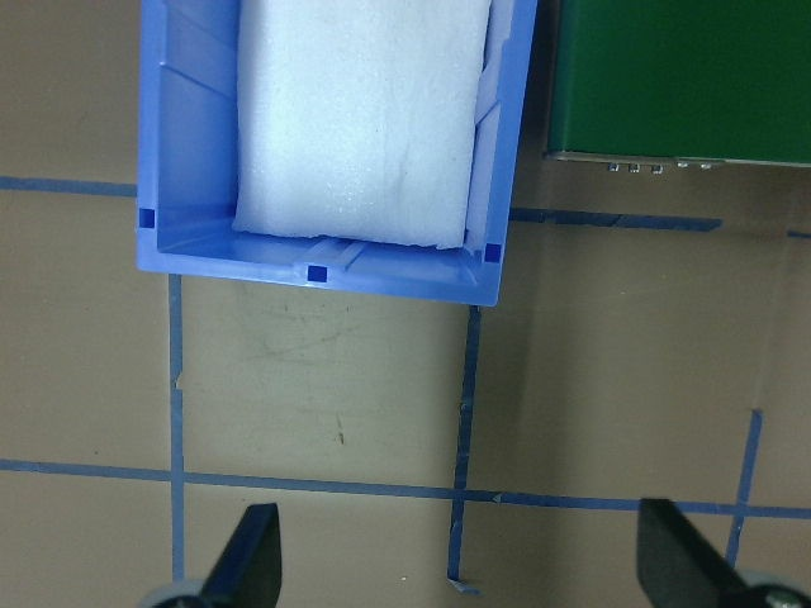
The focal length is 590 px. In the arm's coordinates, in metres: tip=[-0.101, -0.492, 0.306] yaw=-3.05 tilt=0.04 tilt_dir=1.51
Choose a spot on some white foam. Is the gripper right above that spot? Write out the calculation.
White foam: at (359, 89)
Spot straight below the gripper: (429, 320)
Offset right in the picture ~ -0.047 m
Offset up in the picture ~ 0.169 m
Picture right, in the arm's axes = (cos(yaw), sin(yaw)) = (cos(-3.05), sin(-3.05)) = (-0.996, -0.091)
Picture up, in the arm's axes = (-sin(yaw), cos(yaw)) = (0.091, -0.996)
Move = offset right * picture right + offset up * picture up = -0.047 * (-0.996, -0.091) + 0.169 * (0.091, -0.996) = (0.062, -0.164) m
Goal = tip + move = (-0.101, -0.492) + (0.062, -0.164) = (-0.039, -0.656) m
Distance to move = sqrt(0.062**2 + (-0.164)**2) = 0.175 m
Lined up (within 0.02 m)? 0.175 >= 0.02, so no
